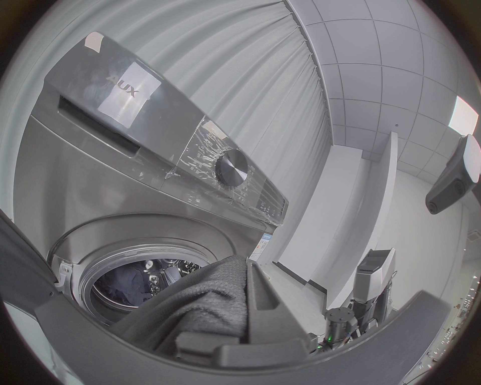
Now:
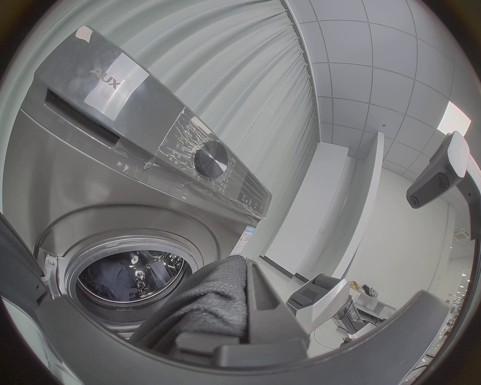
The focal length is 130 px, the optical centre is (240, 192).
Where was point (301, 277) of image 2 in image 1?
[314, 284]
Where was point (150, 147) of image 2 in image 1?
[171, 156]
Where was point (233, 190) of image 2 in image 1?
[252, 198]
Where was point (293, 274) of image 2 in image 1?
[306, 281]
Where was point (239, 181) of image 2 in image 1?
[258, 188]
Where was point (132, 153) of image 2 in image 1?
[153, 162]
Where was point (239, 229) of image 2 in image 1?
[256, 236]
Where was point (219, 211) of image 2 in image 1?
[238, 220]
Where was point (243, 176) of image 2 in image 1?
[262, 184]
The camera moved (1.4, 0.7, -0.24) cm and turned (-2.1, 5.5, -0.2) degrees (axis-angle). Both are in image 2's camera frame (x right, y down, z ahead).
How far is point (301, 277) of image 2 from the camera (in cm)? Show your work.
Same point in image 1: (314, 284)
Lens distortion: too large to triangulate
Depth by eye ≈ 209.2 cm
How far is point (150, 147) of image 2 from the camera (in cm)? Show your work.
Same point in image 1: (171, 156)
Lens distortion: too large to triangulate
Depth by eye ≈ 13.3 cm
